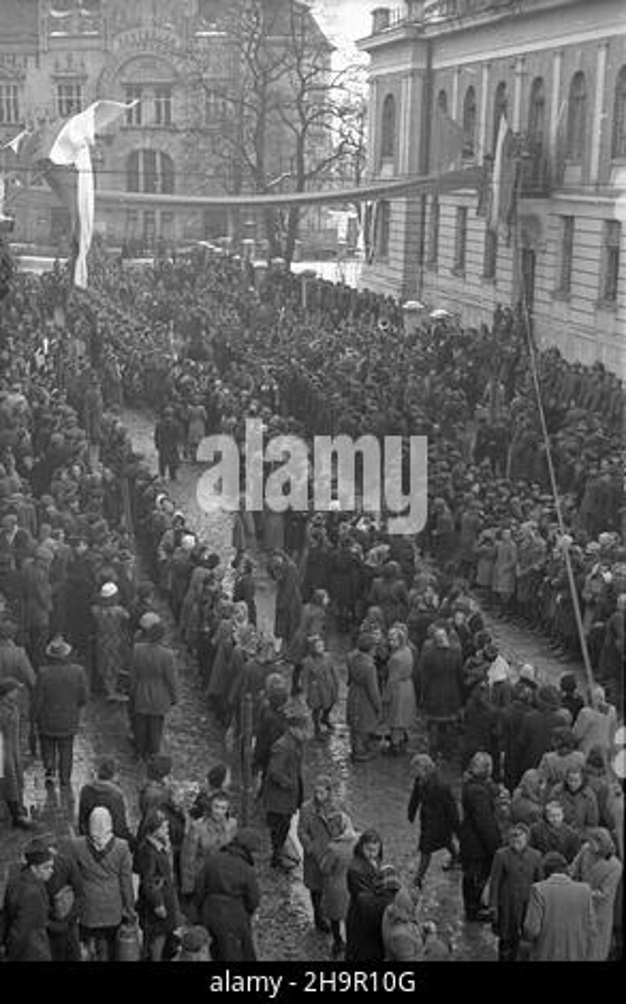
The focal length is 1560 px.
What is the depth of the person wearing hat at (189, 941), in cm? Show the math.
Opposite edges: (171, 958), (211, 958)
Real size ≈ 20.5 cm
Apparent size = 211 − 171 = 40 px
Depth = focal length × real size ÷ apparent size = 1560 × 20.5 ÷ 40 = 799.5 cm
